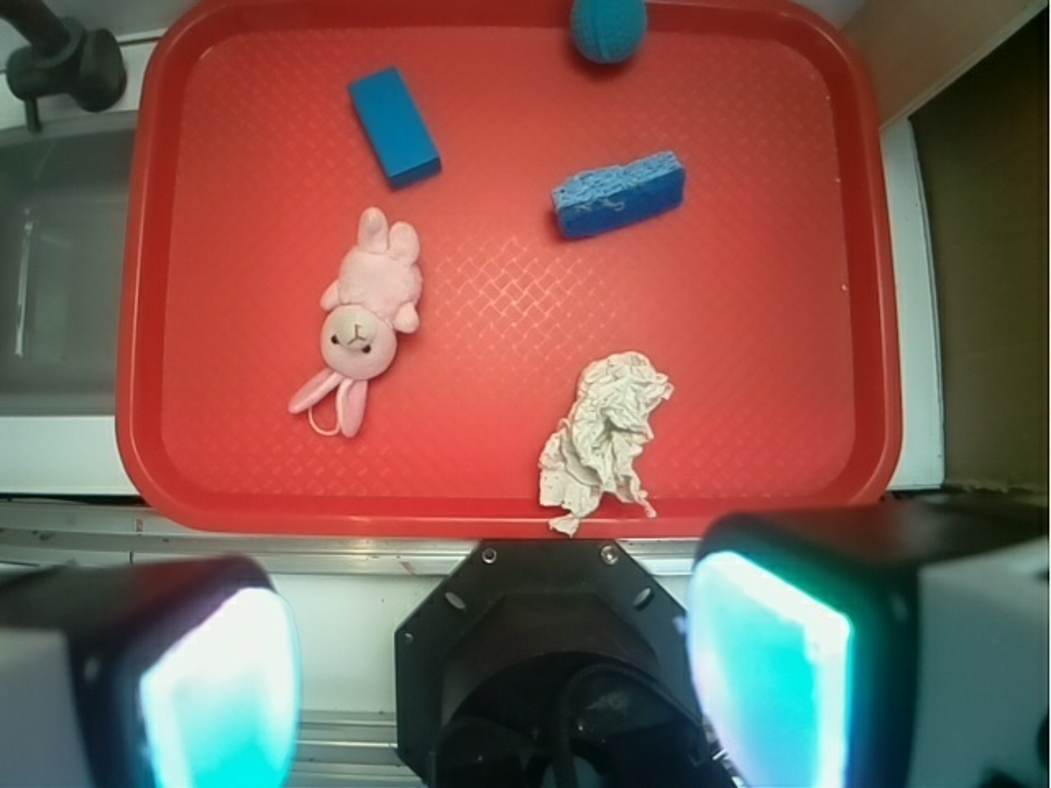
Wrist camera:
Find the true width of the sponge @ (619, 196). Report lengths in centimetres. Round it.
Around 3 centimetres, I'd say.
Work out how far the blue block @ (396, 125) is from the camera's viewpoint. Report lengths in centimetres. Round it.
The camera is 28 centimetres from the blue block @ (396, 125).
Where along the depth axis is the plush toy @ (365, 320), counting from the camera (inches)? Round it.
Estimated at 10 inches.
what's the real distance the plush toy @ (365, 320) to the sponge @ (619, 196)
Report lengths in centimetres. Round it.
It's about 14 centimetres.
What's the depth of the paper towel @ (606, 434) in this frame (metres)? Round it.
Estimated at 0.26 metres.
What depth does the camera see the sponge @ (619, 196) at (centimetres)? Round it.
I'd estimate 27 centimetres.
